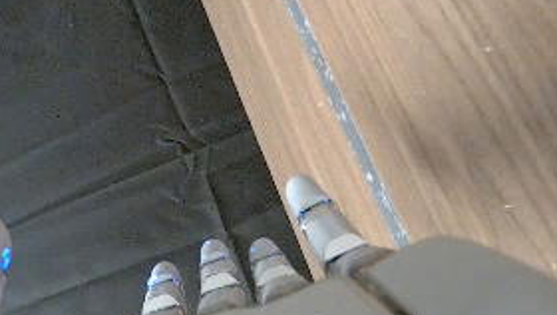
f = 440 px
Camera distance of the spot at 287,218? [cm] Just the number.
58.0
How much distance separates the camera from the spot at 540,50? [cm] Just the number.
15.7
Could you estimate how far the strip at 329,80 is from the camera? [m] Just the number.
0.302
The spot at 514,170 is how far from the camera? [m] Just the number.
0.182
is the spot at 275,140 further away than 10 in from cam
yep
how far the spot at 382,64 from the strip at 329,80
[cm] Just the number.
6.6
